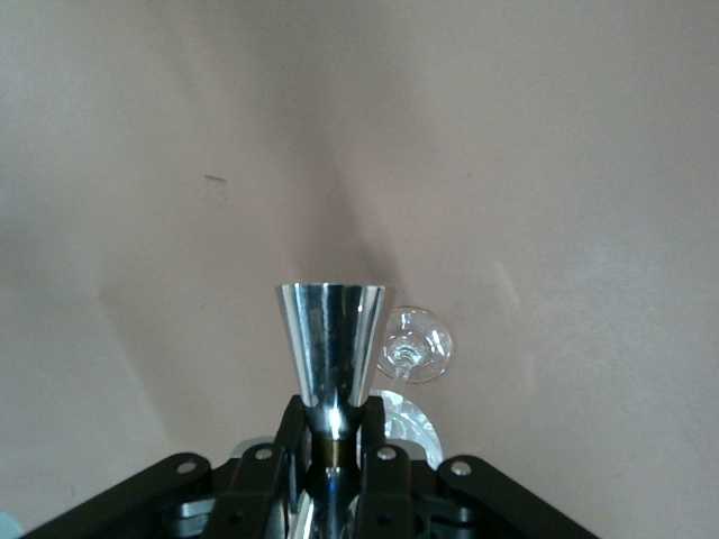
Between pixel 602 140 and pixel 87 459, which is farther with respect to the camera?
pixel 87 459

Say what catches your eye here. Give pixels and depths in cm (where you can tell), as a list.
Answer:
- wine glass (416, 346)
- silver jigger (333, 337): 13.1 cm

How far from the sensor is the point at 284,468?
4.55 inches

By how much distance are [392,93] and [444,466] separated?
0.26 metres

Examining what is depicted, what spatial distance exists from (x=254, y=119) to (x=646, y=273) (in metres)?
0.30

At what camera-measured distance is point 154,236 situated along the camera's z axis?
389 mm

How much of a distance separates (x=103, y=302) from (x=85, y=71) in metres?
0.21

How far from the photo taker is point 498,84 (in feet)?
0.93

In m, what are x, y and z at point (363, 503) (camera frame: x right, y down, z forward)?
(0.000, 0.048, 0.091)

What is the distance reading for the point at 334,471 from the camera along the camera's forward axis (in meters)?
0.13

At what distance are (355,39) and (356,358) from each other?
0.25m

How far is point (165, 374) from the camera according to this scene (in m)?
0.44

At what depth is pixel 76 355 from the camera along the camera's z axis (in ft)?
1.51

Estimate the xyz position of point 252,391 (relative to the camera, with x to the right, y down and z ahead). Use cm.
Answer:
(-10.6, 11.2, 41.7)

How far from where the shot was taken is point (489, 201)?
308 mm

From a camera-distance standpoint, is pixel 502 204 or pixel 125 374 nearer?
pixel 502 204

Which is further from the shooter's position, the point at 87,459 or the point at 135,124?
the point at 87,459

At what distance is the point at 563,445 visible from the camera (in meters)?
0.35
